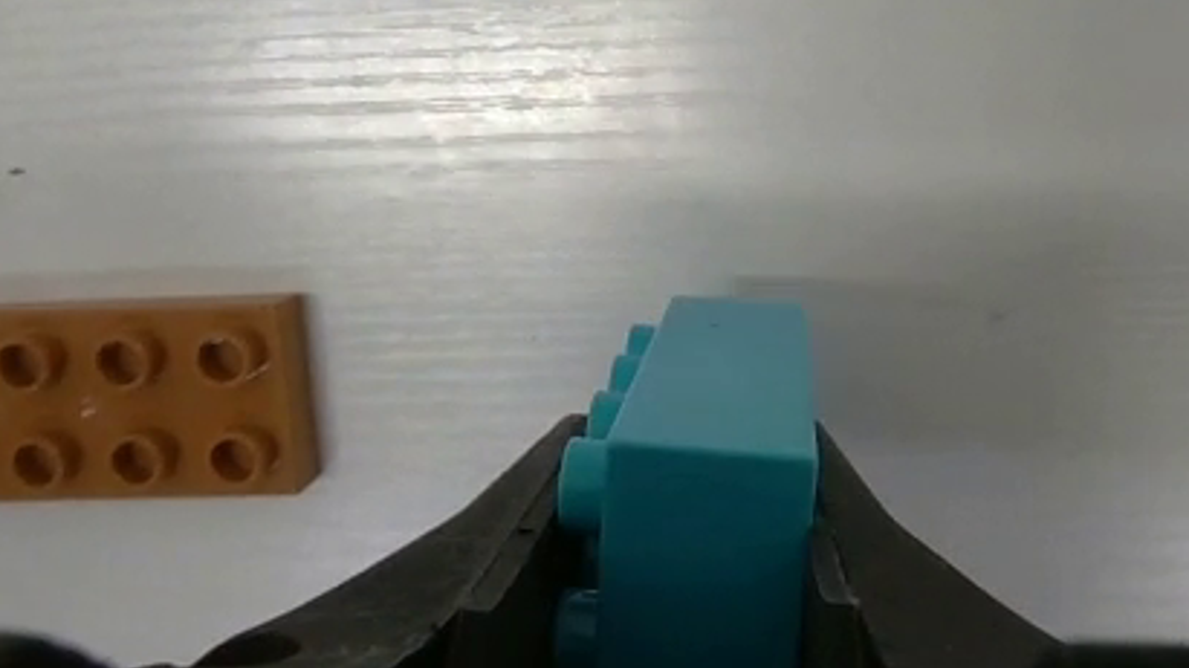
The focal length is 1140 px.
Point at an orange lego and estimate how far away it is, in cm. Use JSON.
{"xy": [76, 397], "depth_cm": 17.8}
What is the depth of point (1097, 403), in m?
0.182
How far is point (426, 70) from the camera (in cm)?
17.6
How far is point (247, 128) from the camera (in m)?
0.178
